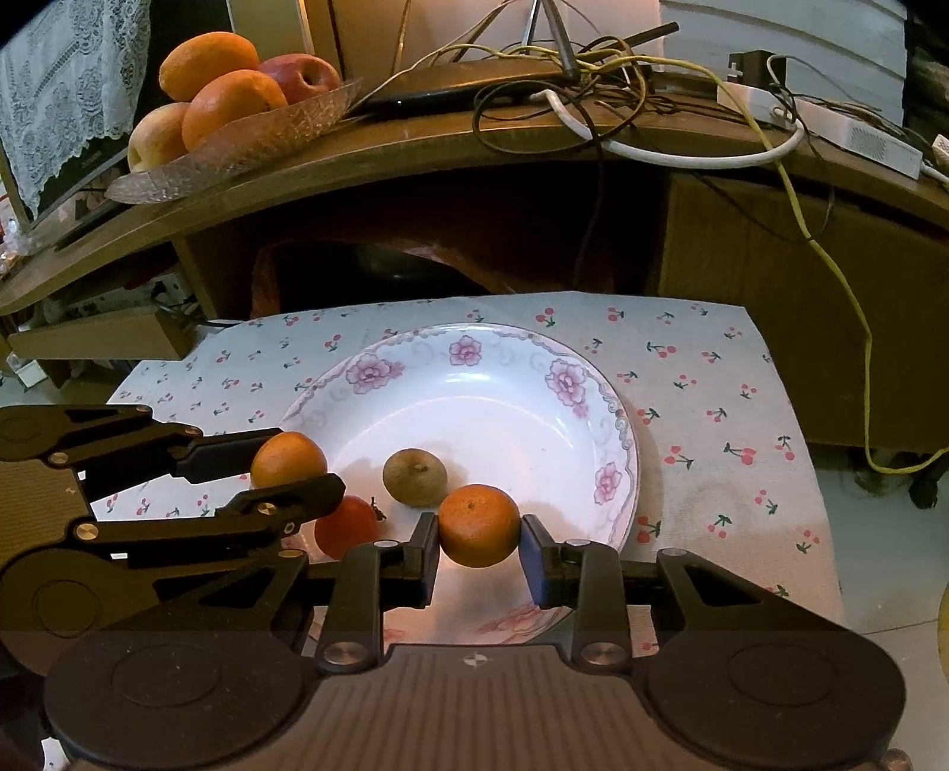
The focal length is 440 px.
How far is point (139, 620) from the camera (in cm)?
5.0
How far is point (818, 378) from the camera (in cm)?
29.0
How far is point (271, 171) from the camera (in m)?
0.250
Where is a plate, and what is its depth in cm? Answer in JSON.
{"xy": [505, 410], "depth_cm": 23.2}
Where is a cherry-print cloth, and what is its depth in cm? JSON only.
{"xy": [712, 386], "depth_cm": 23.0}
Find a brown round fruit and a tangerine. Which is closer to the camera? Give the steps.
Brown round fruit: pixel (416, 478), depth ≈ 19.2 cm
Tangerine: pixel (479, 525), depth ≈ 13.8 cm
Comparison: 13.8 < 19.2
Answer: tangerine
